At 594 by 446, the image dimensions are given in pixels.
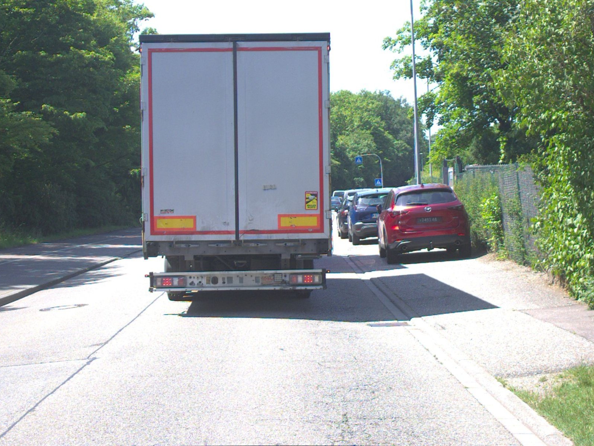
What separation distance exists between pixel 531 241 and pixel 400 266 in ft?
16.4

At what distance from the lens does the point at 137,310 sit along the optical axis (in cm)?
1848

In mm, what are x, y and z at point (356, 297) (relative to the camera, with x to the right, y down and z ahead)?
(930, 1160, 19998)

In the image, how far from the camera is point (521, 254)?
2432 centimetres

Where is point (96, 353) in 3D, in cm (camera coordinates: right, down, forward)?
(-206, 132, 1301)

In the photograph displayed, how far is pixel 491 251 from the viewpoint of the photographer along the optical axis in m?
28.4

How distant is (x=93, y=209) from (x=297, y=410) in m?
55.9

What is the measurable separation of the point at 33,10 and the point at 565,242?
112 ft

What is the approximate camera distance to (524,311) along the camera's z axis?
16299mm

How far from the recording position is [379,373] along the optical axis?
1136 centimetres

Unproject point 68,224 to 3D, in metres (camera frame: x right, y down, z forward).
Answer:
(-9.74, 0.07, 54.14)

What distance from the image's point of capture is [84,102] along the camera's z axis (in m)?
50.7

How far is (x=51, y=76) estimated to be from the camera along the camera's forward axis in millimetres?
49725

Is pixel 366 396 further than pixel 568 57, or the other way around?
pixel 568 57

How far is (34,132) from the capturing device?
42.9m

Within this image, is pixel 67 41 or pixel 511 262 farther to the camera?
pixel 67 41

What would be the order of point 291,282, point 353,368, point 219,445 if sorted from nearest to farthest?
point 219,445
point 353,368
point 291,282

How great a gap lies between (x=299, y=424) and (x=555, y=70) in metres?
7.48

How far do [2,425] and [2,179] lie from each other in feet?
146

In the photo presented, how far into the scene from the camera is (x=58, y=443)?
8.05 meters

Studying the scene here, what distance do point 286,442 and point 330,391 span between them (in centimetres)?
215

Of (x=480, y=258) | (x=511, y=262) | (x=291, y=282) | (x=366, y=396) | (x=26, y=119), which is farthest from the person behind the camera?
(x=26, y=119)

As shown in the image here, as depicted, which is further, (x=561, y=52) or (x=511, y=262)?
(x=511, y=262)
